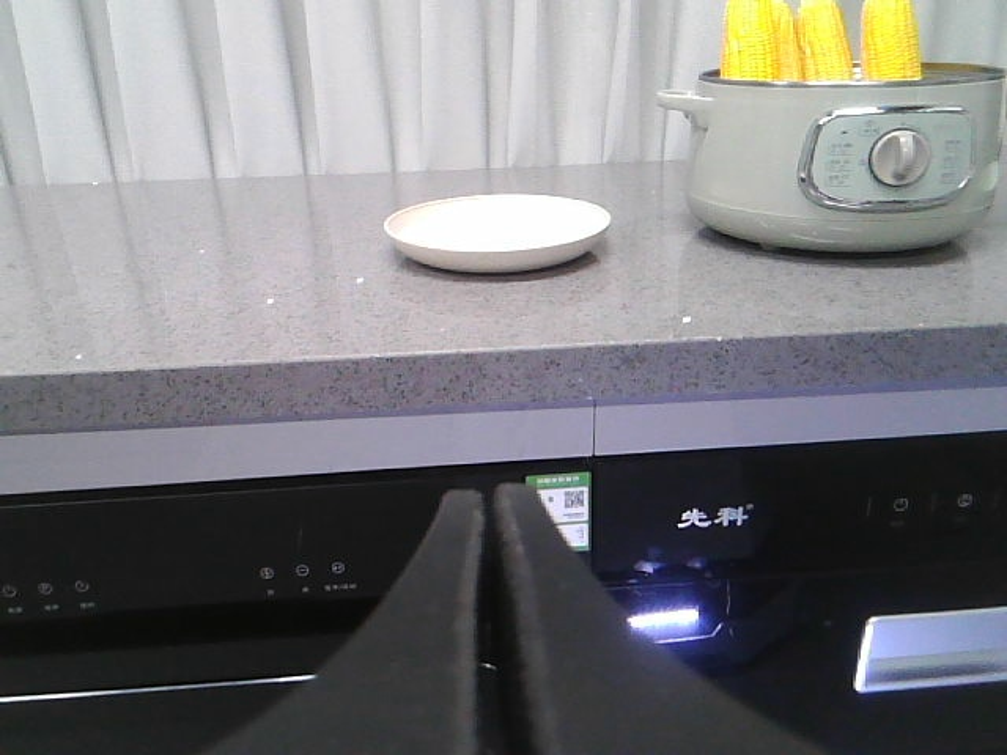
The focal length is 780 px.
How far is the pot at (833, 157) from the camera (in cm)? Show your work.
Actual span: about 12.4 cm
Edge pixels: (831, 82), (837, 251)
Span in the image = sqrt((837 - 831)^2 + (251 - 82)^2) = 169 px
Distance from the camera = focal length * actual span / span in the image = 780 * 12.4 / 169 = 57.2 cm
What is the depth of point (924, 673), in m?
0.63
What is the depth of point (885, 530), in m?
0.57
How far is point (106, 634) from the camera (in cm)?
55.4
